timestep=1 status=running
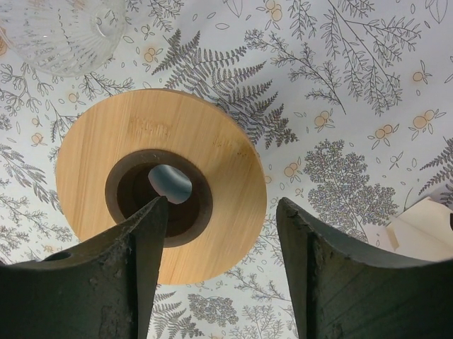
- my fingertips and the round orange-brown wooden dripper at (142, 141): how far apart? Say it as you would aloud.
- five centimetres
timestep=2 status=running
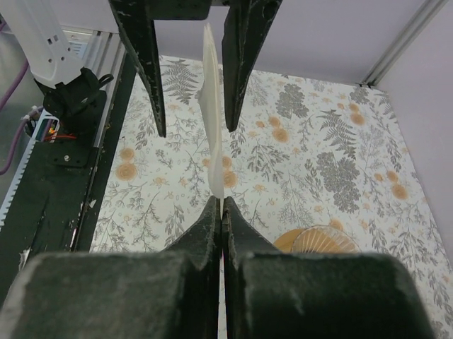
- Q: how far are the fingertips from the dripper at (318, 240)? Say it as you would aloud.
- twenty-eight centimetres
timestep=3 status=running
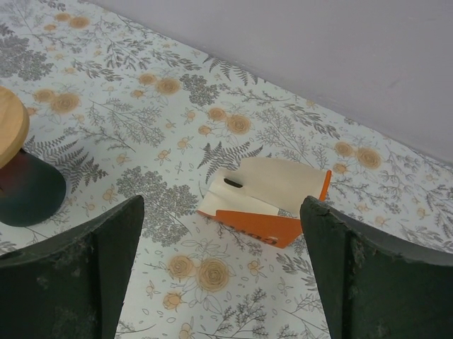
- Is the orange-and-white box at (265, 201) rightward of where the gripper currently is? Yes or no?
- yes
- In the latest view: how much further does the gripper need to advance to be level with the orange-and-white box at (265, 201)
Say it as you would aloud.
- thirteen centimetres
